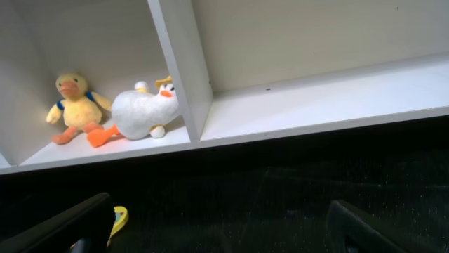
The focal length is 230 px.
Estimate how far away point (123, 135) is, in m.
0.379
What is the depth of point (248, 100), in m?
0.417
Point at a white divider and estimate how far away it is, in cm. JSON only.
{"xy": [172, 11], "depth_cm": 28.2}
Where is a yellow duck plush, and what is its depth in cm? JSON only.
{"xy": [78, 106], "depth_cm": 42.5}
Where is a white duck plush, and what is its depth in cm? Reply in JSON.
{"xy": [144, 111], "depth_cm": 33.4}
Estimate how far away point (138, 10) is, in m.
0.399
